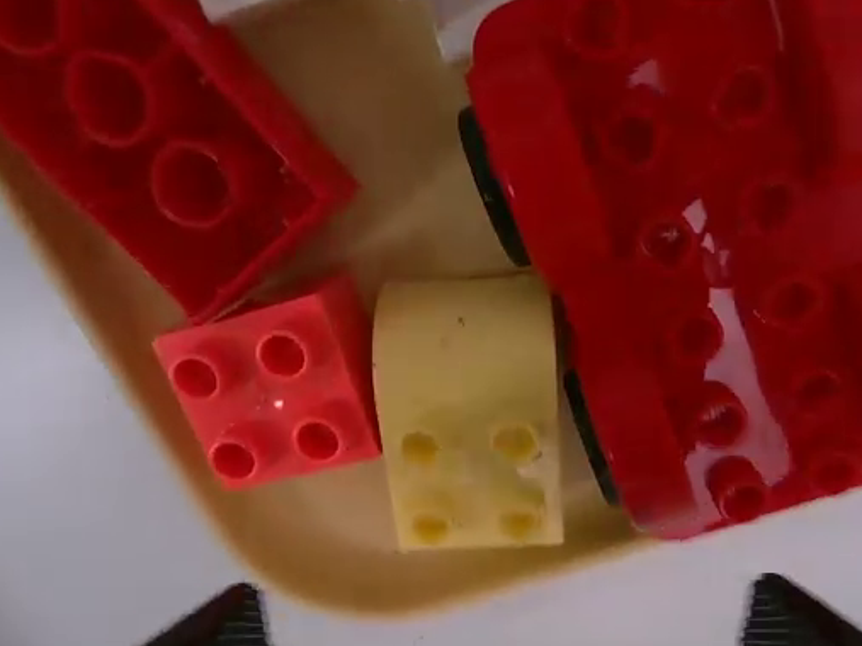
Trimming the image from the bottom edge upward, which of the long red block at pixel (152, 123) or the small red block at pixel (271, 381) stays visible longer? the long red block
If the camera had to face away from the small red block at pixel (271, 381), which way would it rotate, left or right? right
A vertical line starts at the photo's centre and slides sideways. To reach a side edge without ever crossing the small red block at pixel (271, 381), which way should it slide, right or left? right
